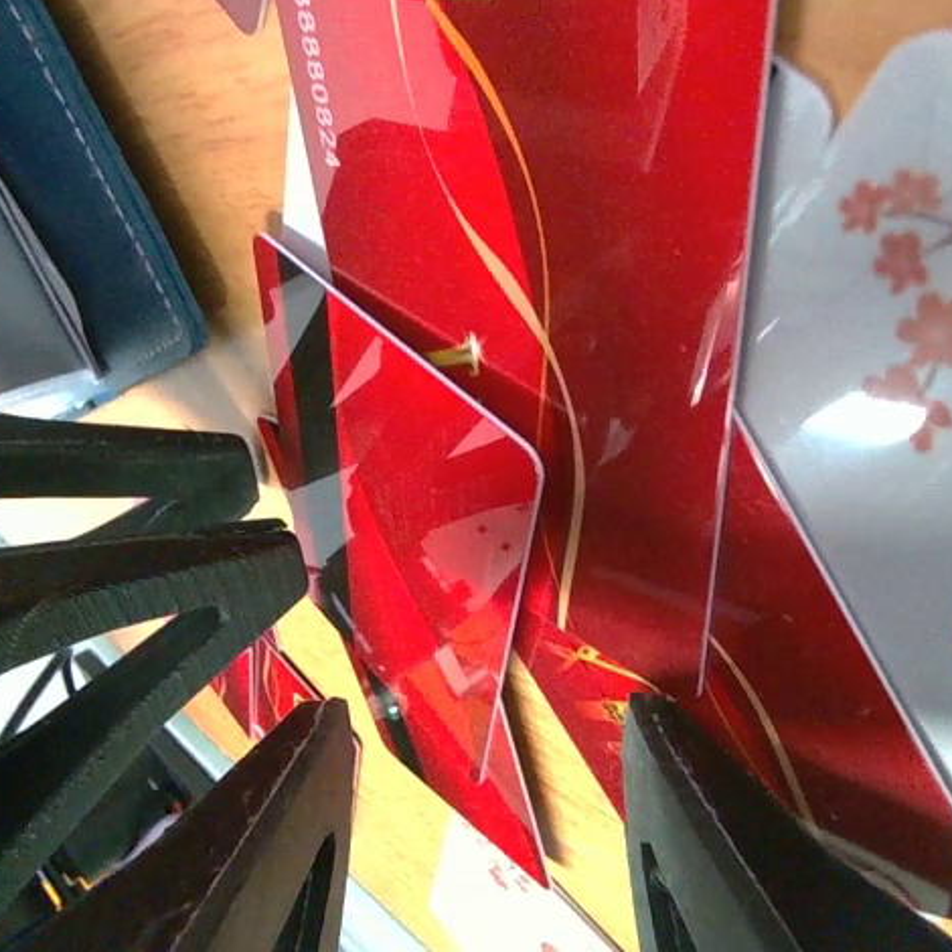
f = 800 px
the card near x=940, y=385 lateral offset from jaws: right by 31 mm
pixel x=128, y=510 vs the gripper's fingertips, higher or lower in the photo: higher
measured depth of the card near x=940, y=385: 54 mm
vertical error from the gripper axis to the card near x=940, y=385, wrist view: up by 53 mm
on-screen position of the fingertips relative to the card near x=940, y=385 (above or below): below
